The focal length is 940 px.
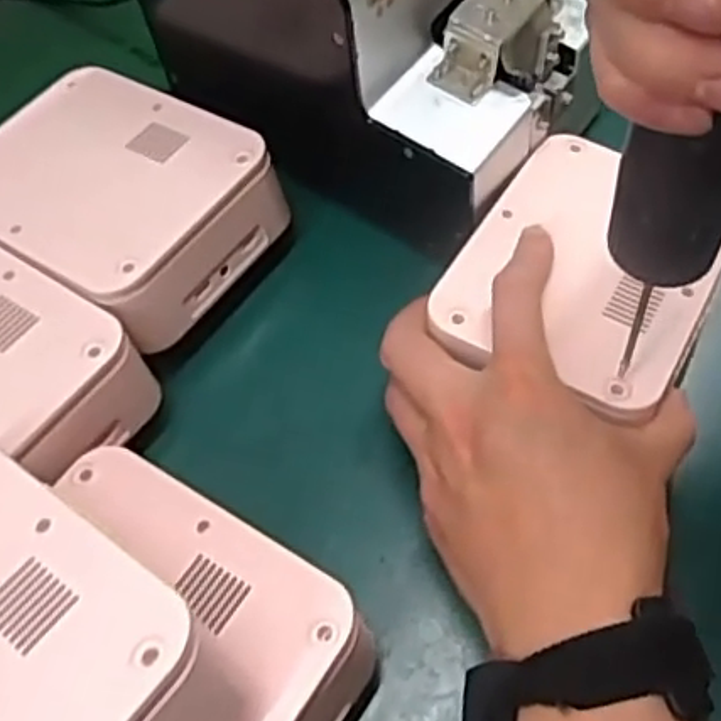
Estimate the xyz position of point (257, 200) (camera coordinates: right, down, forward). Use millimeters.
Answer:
(-43, -71, 415)

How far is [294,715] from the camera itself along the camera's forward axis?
30.8cm

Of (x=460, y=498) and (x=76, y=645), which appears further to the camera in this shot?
(x=460, y=498)

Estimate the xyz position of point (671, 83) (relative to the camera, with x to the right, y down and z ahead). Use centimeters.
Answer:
(6.8, -6.1, 19.3)

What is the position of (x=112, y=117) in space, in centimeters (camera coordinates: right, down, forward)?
(-11.0, -11.1, 43.7)

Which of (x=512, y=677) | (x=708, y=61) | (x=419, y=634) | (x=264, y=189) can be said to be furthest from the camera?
(x=264, y=189)

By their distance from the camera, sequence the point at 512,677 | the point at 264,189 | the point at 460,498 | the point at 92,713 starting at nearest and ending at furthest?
the point at 92,713 < the point at 512,677 < the point at 460,498 < the point at 264,189

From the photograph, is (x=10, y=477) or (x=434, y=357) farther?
(x=434, y=357)

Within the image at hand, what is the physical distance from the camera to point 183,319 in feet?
1.351

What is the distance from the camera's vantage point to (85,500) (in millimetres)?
360

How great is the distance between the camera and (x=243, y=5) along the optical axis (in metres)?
0.438

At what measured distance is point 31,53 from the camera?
55.7cm

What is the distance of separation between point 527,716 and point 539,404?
3.82 inches

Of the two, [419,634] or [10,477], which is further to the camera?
[419,634]

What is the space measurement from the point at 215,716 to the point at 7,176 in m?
0.257

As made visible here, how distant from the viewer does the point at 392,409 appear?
37.3cm

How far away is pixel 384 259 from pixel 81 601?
0.225 metres

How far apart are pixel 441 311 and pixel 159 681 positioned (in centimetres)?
16.9

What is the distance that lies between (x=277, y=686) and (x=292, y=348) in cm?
16.4

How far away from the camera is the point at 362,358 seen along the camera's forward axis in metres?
0.435

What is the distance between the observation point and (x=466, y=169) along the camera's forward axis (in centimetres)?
37.3

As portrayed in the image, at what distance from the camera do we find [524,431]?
315 mm

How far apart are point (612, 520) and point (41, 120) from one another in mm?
316
